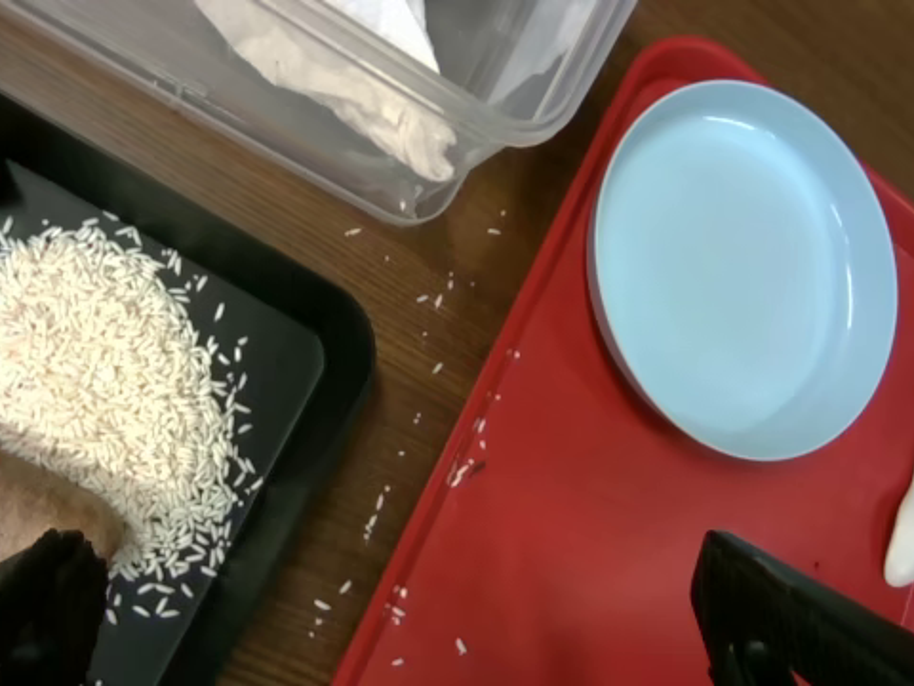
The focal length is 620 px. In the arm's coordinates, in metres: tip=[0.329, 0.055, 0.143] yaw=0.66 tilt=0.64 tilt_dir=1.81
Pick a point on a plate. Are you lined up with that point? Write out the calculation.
Plate: pixel (743, 269)
Spot straight below the gripper: (283, 477)
Gap right in the picture ≈ 0.230 m
Gap up in the picture ≈ 0.100 m
Picture right, in the arm's axes = (cos(yaw), sin(yaw)) = (cos(0.66), sin(0.66)) = (0.790, 0.613)
Picture up, in the arm's axes = (-sin(yaw), cos(yaw)) = (-0.613, 0.790)
Move = gap right × picture right + gap up × picture up = 0.230 × (0.790, 0.613) + 0.100 × (-0.613, 0.790) = (0.120, 0.220) m
Goal = tip + move = (0.329, 0.055) + (0.120, 0.220) = (0.449, 0.275) m
Distance to move = √(0.120² + 0.220²) = 0.251 m
Lined up (within 0.02 m)? 0.251 ≥ 0.02, so no
